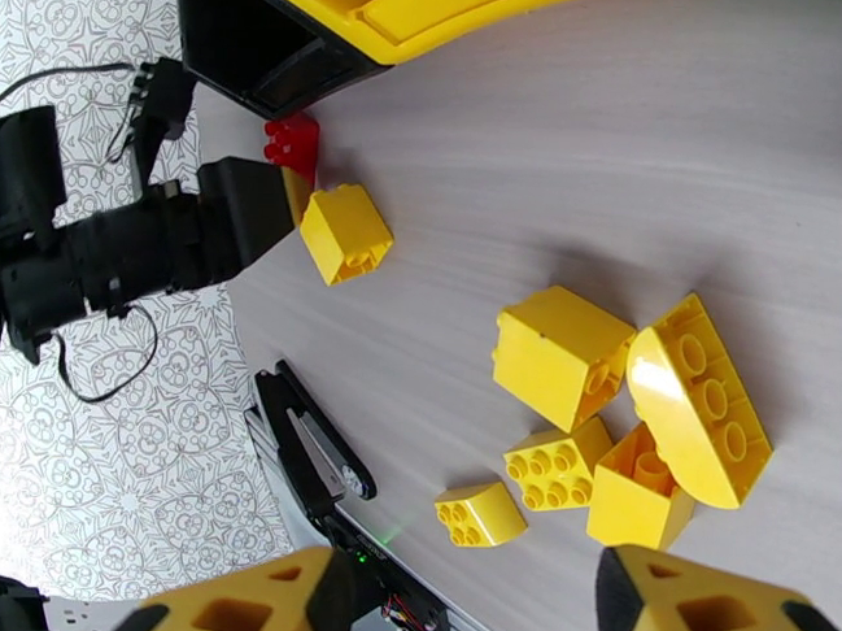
**Question:** If the jaws kept going straight ahead, would they pass within 38 millimetres of the small yellow lego at (348, 238)?
**Answer:** Nope.

**Question:** Work out how far left or right the side yellow brick at (480, 514) is from the claw. Roughly is fine. Spell it out.
**Answer:** Three millimetres to the left.

